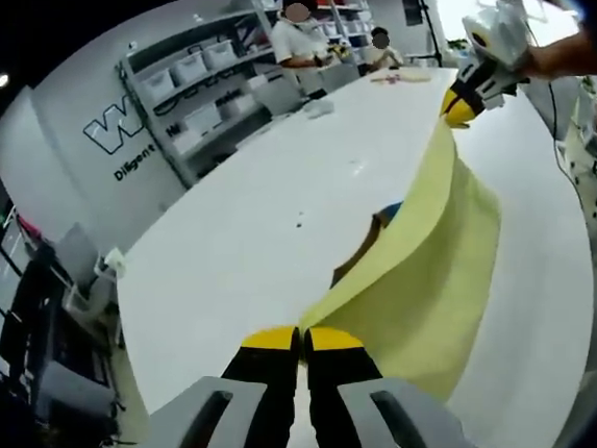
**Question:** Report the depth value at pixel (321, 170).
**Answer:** 54.3 cm

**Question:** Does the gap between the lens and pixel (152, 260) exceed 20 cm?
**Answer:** yes

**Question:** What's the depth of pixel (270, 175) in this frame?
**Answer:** 62.2 cm

